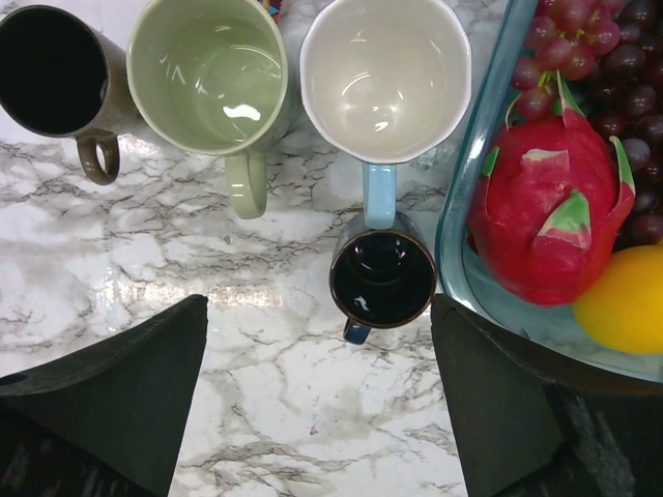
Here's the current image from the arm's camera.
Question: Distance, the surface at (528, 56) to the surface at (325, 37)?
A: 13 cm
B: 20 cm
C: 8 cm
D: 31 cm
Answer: A

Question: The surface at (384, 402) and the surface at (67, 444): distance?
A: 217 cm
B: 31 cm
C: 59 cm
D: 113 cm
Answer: B

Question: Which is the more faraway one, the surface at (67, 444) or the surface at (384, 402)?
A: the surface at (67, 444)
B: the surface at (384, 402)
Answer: B

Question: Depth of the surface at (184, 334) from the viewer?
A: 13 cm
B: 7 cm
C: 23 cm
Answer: A

